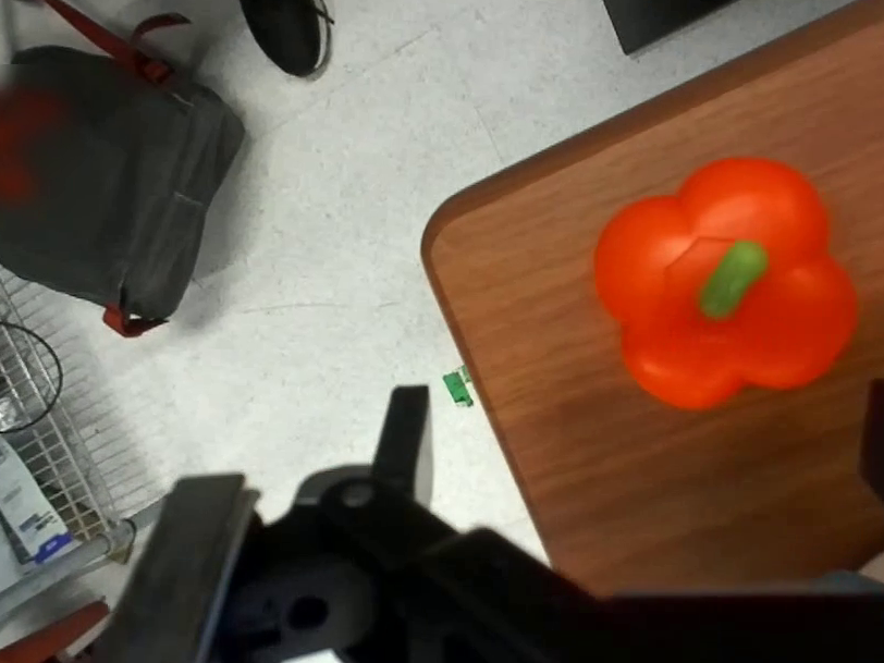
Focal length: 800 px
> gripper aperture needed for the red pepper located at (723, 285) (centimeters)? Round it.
4 cm
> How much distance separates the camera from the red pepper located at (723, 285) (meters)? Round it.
0.14 m
